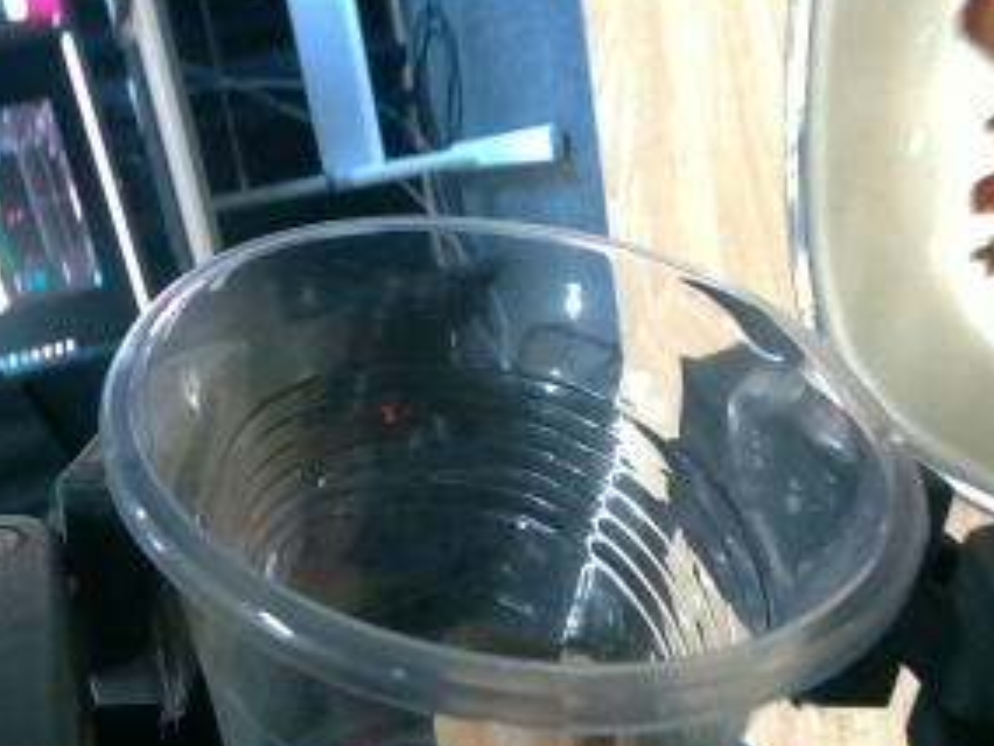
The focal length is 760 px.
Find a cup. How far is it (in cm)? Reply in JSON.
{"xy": [516, 488], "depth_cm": 14.5}
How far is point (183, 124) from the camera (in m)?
1.336
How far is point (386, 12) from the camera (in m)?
2.091
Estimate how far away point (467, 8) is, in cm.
175.3
